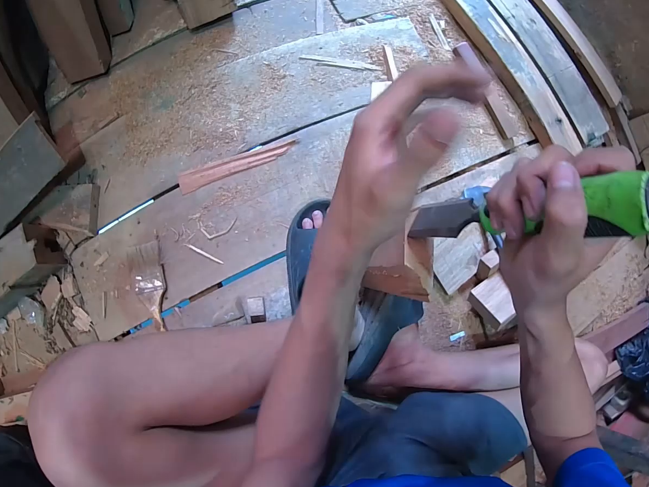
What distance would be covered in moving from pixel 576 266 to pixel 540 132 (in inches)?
25.15

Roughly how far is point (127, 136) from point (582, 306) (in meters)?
1.00

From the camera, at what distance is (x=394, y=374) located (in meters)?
0.51

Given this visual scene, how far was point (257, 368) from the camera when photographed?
0.32 m

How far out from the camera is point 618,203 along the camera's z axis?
105mm

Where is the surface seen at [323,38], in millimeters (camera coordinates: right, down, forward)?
(-17, -401, 573)

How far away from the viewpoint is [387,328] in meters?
0.48

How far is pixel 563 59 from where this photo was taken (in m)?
0.54

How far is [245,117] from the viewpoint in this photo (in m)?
0.56

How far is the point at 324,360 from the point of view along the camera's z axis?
249 mm

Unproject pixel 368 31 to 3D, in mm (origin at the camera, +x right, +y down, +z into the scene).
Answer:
(74, -431, 583)

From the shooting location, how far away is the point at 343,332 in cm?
24.8

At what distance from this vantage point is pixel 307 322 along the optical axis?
235mm

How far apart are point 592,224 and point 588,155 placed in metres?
0.04

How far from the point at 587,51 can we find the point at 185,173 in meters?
0.94

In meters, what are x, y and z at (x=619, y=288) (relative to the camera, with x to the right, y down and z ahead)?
(0.742, 0.118, 0.603)

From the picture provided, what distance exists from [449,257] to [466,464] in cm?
36.5
